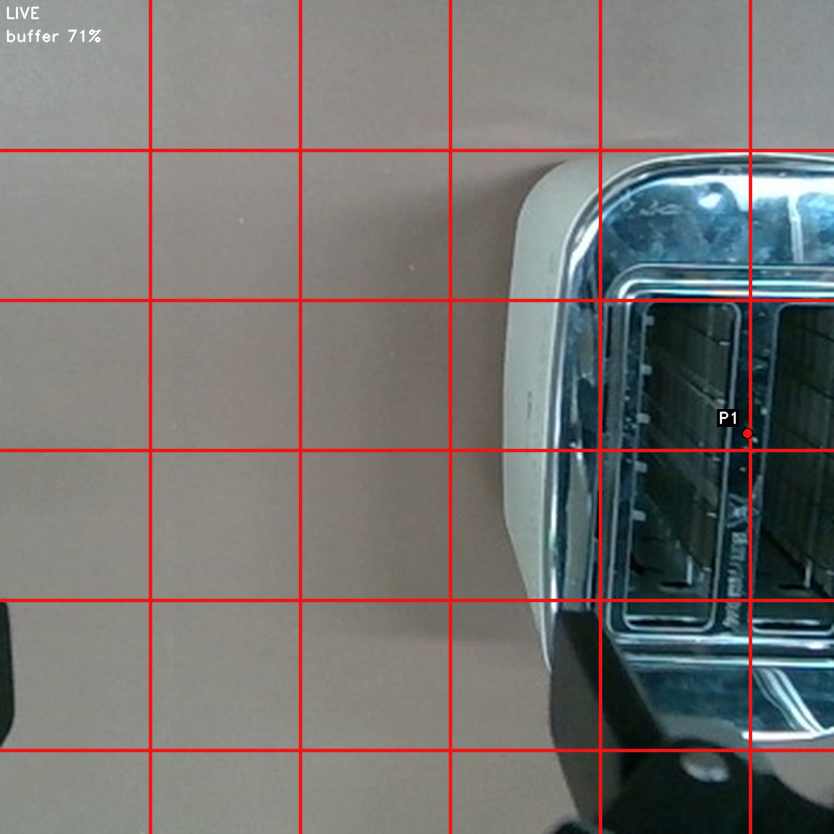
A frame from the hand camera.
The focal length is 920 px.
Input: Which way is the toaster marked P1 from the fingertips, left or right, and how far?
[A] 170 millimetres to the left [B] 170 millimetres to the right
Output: B
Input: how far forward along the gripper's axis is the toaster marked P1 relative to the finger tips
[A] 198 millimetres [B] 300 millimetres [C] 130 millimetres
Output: A
